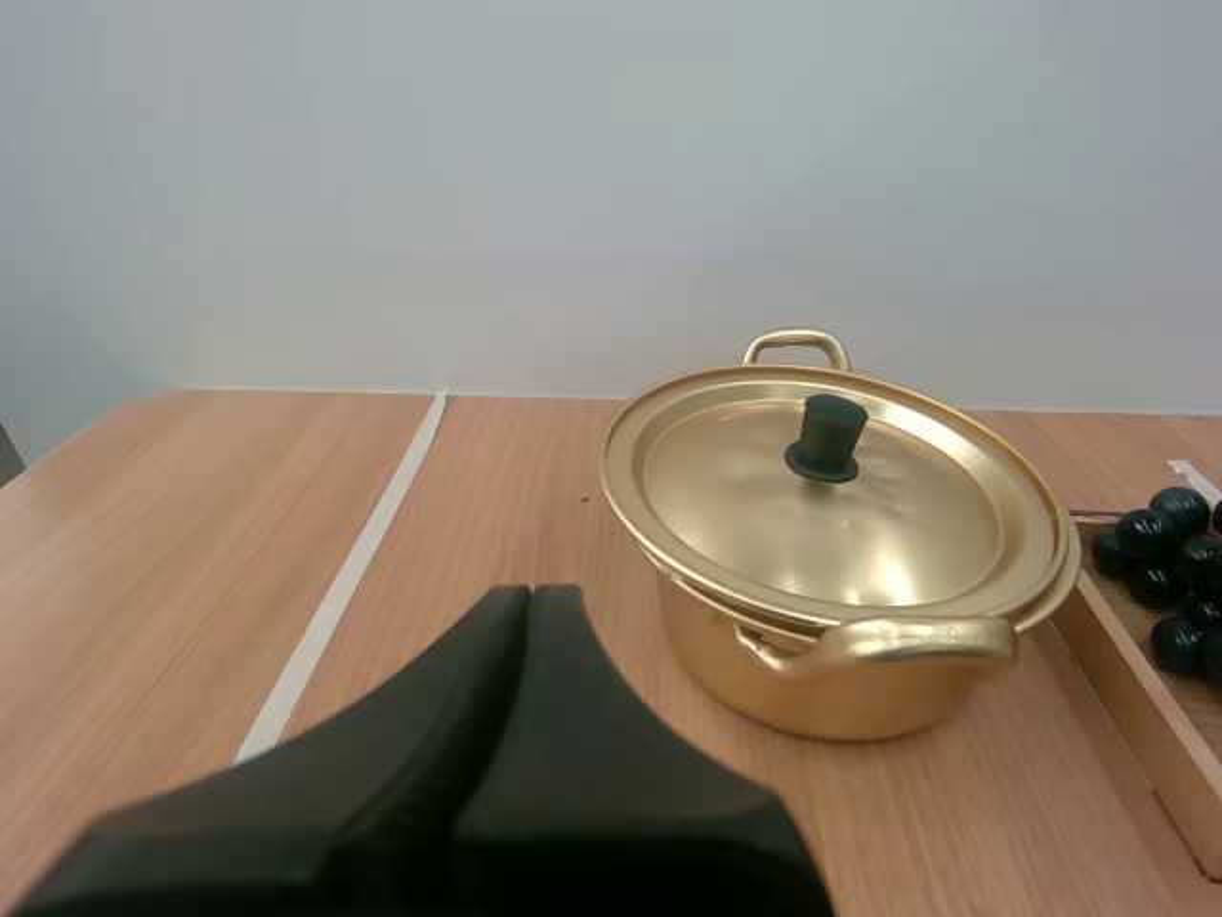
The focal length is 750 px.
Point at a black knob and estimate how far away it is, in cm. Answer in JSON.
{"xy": [833, 421], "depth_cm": 26.6}
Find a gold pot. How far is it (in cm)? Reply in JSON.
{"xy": [854, 572], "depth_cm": 23.8}
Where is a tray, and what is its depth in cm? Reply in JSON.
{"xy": [1169, 715], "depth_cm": 24.8}
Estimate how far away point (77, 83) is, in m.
0.404
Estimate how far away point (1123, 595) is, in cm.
32.2
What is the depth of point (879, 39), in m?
0.378
